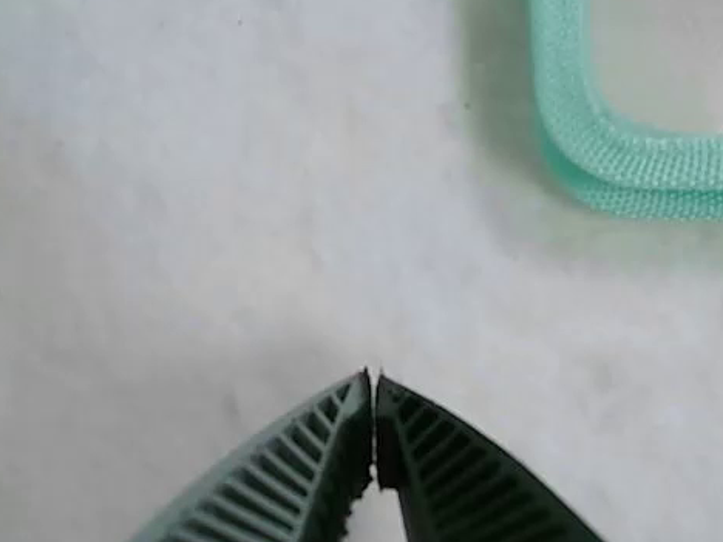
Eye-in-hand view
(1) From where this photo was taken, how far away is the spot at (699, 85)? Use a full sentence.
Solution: The depth of the spot at (699, 85) is 7.4 inches.
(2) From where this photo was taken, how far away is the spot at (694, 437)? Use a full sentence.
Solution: The depth of the spot at (694, 437) is 6.9 inches.
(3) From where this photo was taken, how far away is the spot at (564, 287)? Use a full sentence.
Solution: The depth of the spot at (564, 287) is 7.3 inches.
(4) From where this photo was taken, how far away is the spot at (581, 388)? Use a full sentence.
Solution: The depth of the spot at (581, 388) is 7.2 inches.
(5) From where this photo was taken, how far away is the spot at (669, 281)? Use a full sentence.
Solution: The depth of the spot at (669, 281) is 7.2 inches.
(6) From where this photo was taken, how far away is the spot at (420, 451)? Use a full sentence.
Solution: The depth of the spot at (420, 451) is 4.3 inches.
